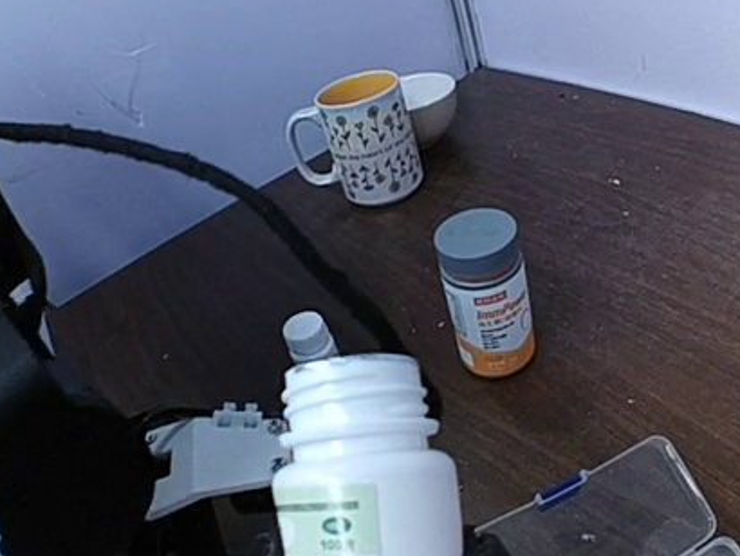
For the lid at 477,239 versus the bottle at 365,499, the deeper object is the lid.
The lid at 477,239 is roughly 5.0 cm across.
